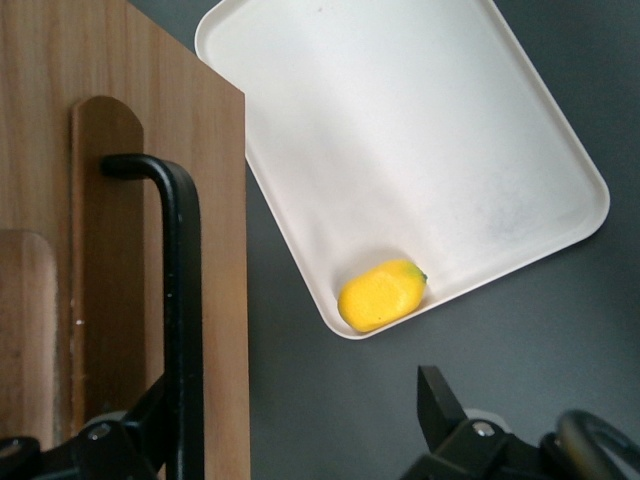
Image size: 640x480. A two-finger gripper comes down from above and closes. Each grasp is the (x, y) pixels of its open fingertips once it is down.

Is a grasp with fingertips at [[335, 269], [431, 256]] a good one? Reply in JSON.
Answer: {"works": false, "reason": "slips"}

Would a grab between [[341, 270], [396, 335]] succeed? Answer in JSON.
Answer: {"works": true}

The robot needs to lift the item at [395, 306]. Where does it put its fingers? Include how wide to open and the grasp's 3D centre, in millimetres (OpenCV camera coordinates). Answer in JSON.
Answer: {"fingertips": [[365, 258], [403, 326]], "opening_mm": 71, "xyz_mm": [55, 48, 356]}

